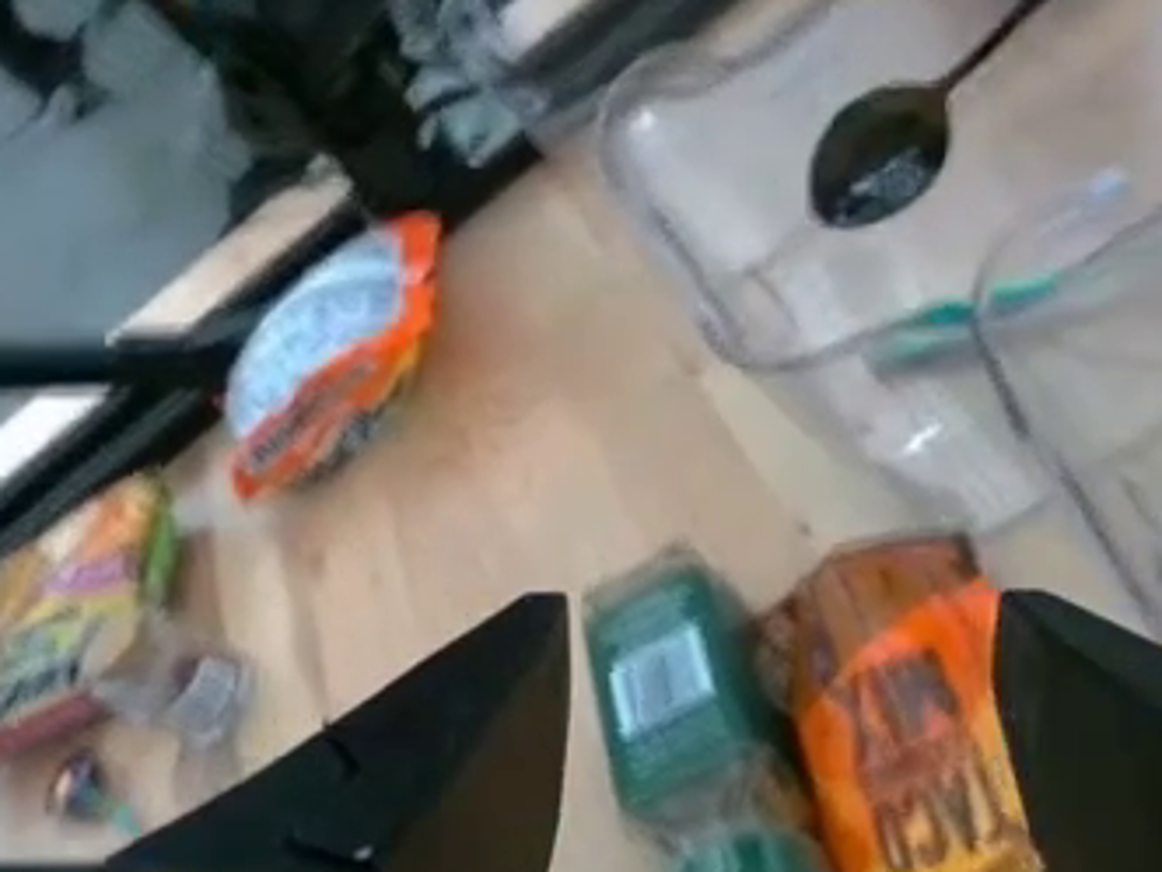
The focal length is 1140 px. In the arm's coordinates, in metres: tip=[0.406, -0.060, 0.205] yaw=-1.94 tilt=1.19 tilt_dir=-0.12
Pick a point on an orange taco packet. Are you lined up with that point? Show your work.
Orange taco packet: at (904, 768)
Going straight down, the gripper lands: below the image
Error right in the image ≈ -0.048 m
Error up in the image ≈ 0.075 m
Image right, in the arm's axes = (cos(yaw), sin(yaw)) = (cos(-1.94), sin(-1.94)) = (-0.361, -0.933)
Image up, in the arm's axes = (-sin(yaw), cos(yaw)) = (0.933, -0.361)
Move = error right × image right + error up × image up = -0.048 × (-0.361, -0.933) + 0.075 × (0.933, -0.361) = (0.087, 0.018) m
Target = tip + move = (0.406, -0.060) + (0.087, 0.018) = (0.493, -0.042) m
Length of the move = √(0.087² + 0.018²) = 0.089 m
Lined up (within 0.02 m)? 0.089 ≥ 0.02, so no
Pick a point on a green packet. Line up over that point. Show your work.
Green packet: at (684, 723)
Going straight down, the gripper lands: below the image
Error right in the image ≈ -0.099 m
Error up in the image ≈ 0.092 m
Image right, in the arm's axes = (cos(yaw), sin(yaw)) = (cos(-1.94), sin(-1.94)) = (-0.361, -0.933)
Image up, in the arm's axes = (-sin(yaw), cos(yaw)) = (0.933, -0.361)
Move = error right × image right + error up × image up = -0.099 × (-0.361, -0.933) + 0.092 × (0.933, -0.361) = (0.122, 0.059) m
Target = tip + move = (0.406, -0.060) + (0.122, 0.059) = (0.528, -0.001) m
Length of the move = √(0.122² + 0.059²) = 0.136 m
Already lined up (within 0.02 m)? 0.136 ≥ 0.02, so no
